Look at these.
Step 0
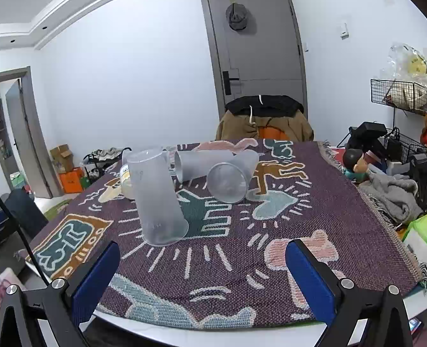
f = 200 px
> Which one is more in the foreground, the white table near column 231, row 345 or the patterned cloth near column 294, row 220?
white table
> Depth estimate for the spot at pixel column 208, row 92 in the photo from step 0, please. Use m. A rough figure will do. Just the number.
1.81
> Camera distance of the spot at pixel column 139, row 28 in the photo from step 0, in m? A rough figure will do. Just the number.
1.53
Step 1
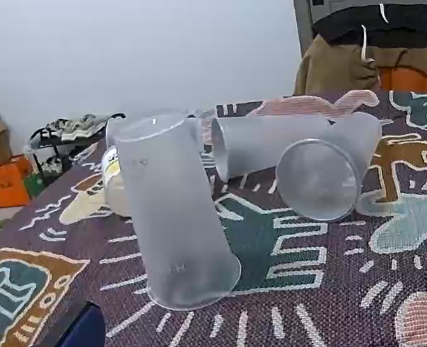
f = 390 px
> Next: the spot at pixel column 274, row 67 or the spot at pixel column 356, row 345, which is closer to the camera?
spot at pixel column 356, row 345
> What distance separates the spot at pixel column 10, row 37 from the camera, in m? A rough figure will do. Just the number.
2.24
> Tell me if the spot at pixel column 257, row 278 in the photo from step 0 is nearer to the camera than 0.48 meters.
yes
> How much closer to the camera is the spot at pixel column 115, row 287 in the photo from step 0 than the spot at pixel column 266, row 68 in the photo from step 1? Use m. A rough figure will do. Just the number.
1.71
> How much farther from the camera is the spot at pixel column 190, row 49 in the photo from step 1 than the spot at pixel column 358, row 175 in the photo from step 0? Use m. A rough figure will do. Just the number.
1.60
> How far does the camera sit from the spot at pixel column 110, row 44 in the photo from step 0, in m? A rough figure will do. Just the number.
1.61
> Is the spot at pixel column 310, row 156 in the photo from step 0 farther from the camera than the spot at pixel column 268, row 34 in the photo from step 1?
no
